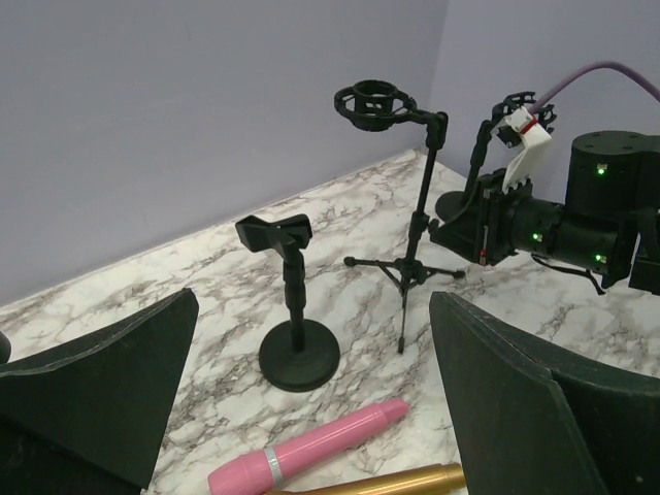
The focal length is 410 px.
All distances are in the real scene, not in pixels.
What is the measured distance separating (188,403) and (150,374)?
0.44 metres

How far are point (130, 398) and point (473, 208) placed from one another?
41.7cm

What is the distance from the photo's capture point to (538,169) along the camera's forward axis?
2.628 ft

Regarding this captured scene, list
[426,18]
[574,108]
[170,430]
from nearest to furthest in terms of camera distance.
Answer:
[170,430]
[574,108]
[426,18]

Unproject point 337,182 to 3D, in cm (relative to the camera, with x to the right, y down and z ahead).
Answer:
(1.1, -15.3, 88.0)

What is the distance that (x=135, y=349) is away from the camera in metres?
0.10

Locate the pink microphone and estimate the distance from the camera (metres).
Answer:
(310, 449), 0.431 metres

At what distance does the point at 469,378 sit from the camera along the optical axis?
4.32 inches

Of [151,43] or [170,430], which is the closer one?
[170,430]

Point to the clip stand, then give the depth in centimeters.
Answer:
[297,310], 47.6 centimeters

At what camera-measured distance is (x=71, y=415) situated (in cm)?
7.7

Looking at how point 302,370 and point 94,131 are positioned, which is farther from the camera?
point 94,131

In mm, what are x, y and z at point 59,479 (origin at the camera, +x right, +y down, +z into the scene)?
(-51, 42, 74)

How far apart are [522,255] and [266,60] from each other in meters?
0.55

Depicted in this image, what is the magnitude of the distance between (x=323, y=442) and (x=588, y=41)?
72.6 cm

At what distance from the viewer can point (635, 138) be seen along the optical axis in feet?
1.09

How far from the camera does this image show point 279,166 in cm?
78.6

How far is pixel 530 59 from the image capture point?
2.395 ft

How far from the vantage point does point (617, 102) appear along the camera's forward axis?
0.65 m
